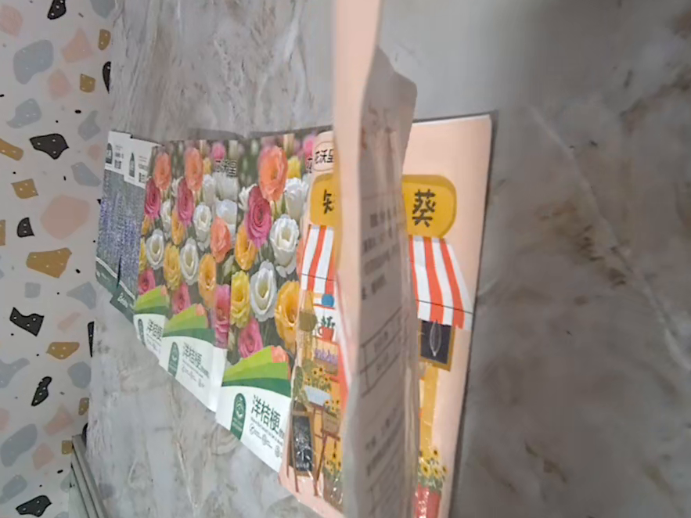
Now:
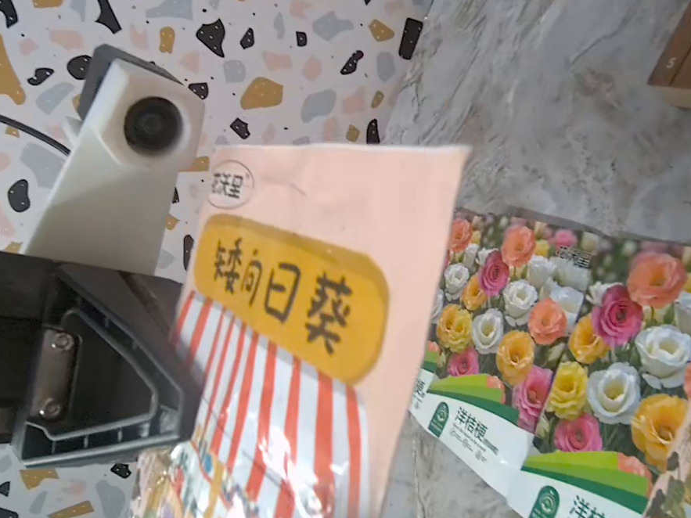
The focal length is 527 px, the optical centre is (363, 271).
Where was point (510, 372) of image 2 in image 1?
[207, 296]
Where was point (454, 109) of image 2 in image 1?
[148, 35]
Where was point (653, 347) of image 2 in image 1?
[279, 239]
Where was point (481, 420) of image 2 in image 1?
[197, 349]
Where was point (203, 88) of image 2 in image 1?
out of view
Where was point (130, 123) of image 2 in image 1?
out of view
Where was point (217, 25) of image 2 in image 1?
out of view
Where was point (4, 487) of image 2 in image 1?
out of view
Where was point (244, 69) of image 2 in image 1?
out of view
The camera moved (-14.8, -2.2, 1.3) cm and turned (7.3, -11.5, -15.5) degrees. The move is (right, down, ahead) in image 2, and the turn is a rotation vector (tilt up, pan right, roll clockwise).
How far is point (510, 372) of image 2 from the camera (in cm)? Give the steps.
Match in image 1: (207, 296)
Lens distortion: small
Without the rotation = (207, 296) rotated by (-7.3, 11.5, 15.5) degrees = (305, 334)
Parallax in x = 305 - 510 = -205 px
Pixels from centre = 305 - 363 = -58 px
Depth = (focal length * move right - pixels from centre * move ahead) / parallax = (527 * (-14.8) - (-58) * 1.3) / (-205) = (-7799.6 - (-75.4)) / (-205) = -7724.2 / (-205) = 37.7 cm
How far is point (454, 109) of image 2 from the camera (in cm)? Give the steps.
Match in image 1: (148, 35)
Lens distortion: small, but non-square pixels can throw off triangulation
Estimated depth ≈ 57.4 cm
